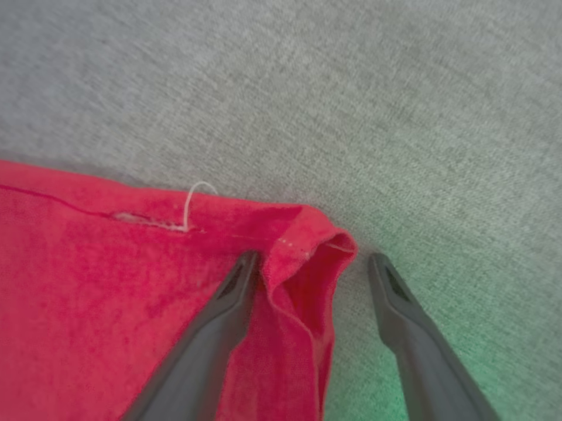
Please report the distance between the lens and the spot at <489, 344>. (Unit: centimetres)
9.8 centimetres
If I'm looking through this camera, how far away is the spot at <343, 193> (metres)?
0.109 metres
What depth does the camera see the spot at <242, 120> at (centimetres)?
11.6 centimetres
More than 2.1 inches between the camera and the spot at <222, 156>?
yes
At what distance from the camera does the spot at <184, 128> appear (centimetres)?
11.8 centimetres
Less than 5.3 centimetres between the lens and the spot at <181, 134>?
no
